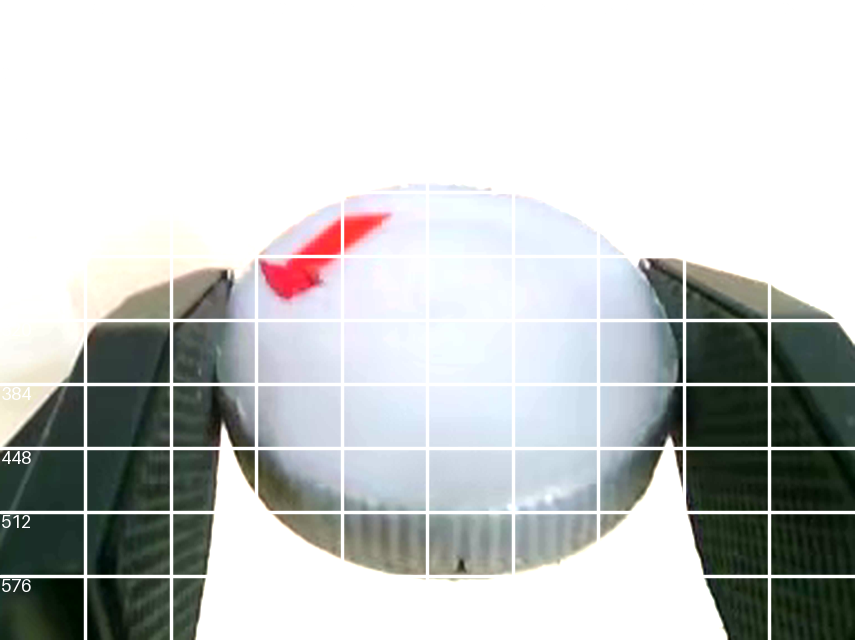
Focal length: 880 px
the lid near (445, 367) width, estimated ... 1.8 in
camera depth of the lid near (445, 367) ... 3.4 in
